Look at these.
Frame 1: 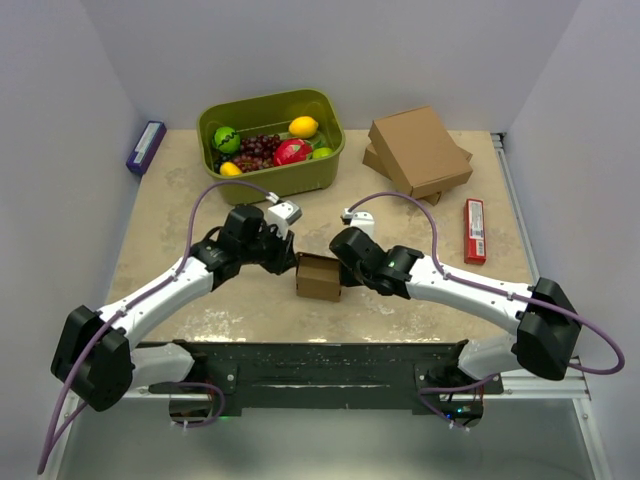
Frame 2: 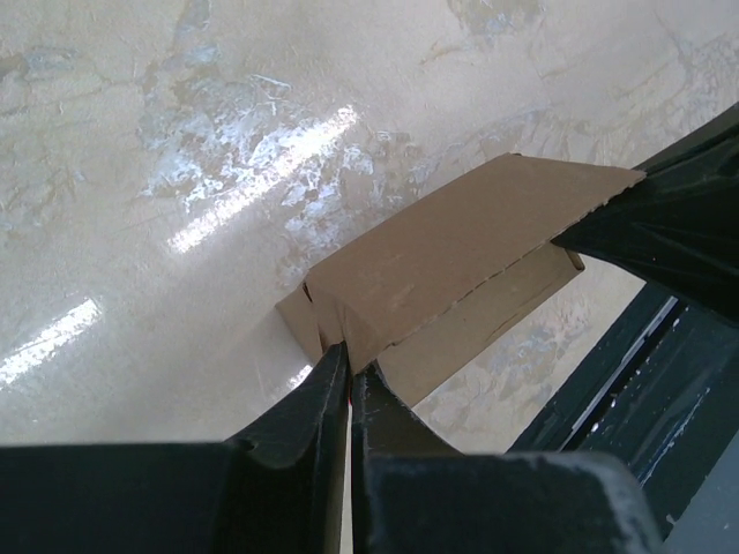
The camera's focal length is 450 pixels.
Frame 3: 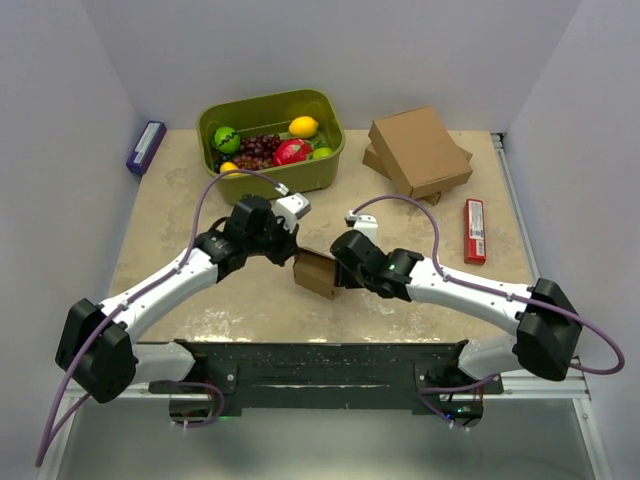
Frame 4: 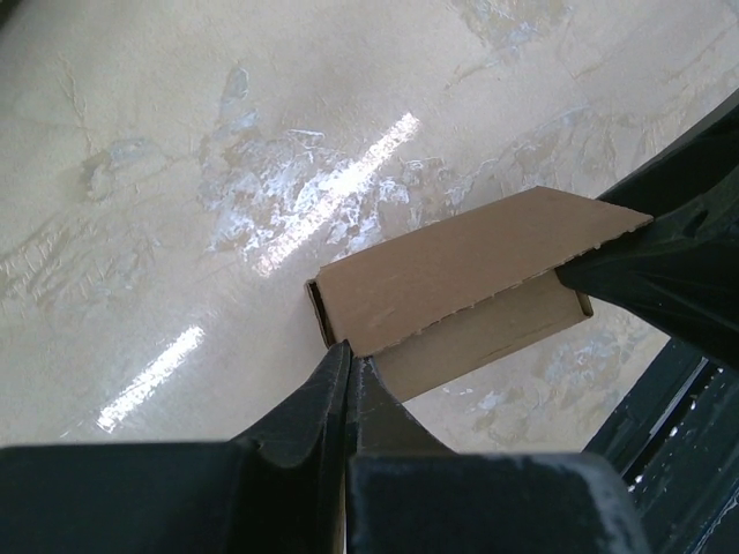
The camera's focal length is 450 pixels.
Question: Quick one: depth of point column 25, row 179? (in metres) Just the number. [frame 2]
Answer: 0.215

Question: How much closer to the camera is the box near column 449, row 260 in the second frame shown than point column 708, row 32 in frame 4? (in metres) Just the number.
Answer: 0.199

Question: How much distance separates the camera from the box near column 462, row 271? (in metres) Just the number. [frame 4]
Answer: 0.154

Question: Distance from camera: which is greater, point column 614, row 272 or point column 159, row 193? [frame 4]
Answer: point column 159, row 193

